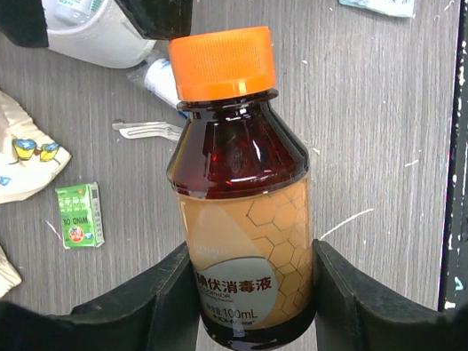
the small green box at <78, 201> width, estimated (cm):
3.5
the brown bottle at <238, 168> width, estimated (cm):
3.8
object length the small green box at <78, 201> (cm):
5.8
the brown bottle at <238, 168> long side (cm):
9.6
